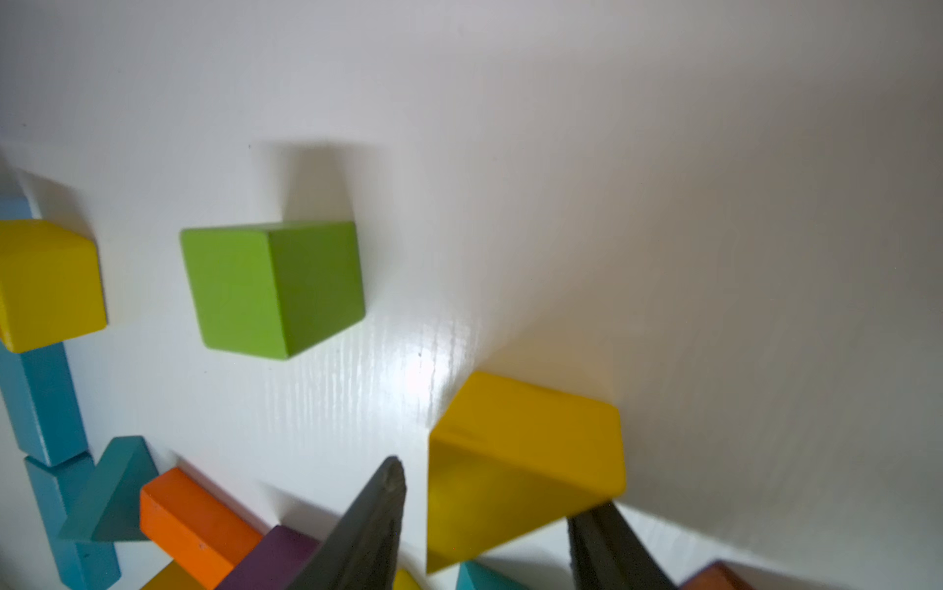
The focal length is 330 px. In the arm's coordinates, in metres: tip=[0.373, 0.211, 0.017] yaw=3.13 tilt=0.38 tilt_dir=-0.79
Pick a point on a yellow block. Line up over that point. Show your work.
Yellow block: at (525, 445)
Going straight down, the gripper lands at: (479, 478)
Gap right in the image: about 0.015 m
Gap up in the image: about 0.022 m
Image right, in the arm's axes = (cos(yaw), sin(yaw)) = (cos(3.13), sin(3.13)) = (-1.000, 0.012)
Image up, in the arm's axes = (-sin(yaw), cos(yaw)) = (-0.012, -1.000)
Move = gap right * image right + gap up * image up = 0.015 * (-1.000, 0.012) + 0.022 * (-0.012, -1.000) = (-0.015, -0.022) m
Goal = tip + move = (0.373, 0.211) + (-0.015, -0.022) = (0.358, 0.189) m
Distance to move = sqrt((-0.015)^2 + (-0.022)^2) = 0.027 m
Lined up before moving (within 0.02 m)? 0.027 >= 0.02, so no
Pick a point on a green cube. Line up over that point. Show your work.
Green cube: at (276, 285)
Going straight down, the gripper lands at: (479, 478)
Gap right in the image: about -0.049 m
Gap up in the image: about 0.052 m
Image right, in the arm's axes = (cos(yaw), sin(yaw)) = (cos(3.13), sin(3.13)) = (-1.000, 0.012)
Image up, in the arm's axes = (-sin(yaw), cos(yaw)) = (-0.012, -1.000)
Move = gap right * image right + gap up * image up = -0.049 * (-1.000, 0.012) + 0.052 * (-0.012, -1.000) = (0.048, -0.053) m
Goal = tip + move = (0.373, 0.211) + (0.048, -0.053) = (0.421, 0.158) m
Distance to move = sqrt(0.048^2 + (-0.053)^2) = 0.072 m
Lined up before moving (within 0.02 m)? 0.072 >= 0.02, so no
